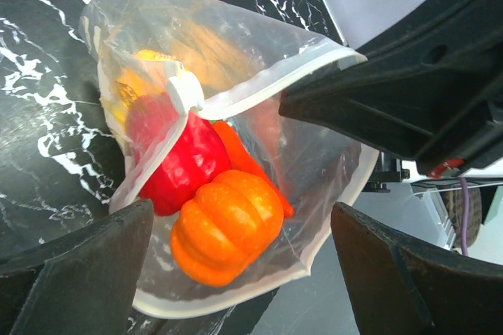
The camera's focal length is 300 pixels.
Input: Compute the distance from the fingertips to the red pepper.
Output: 6.5 centimetres
Input: Compute the distance from the fingertips to the little orange pumpkin.
Output: 3.4 centimetres
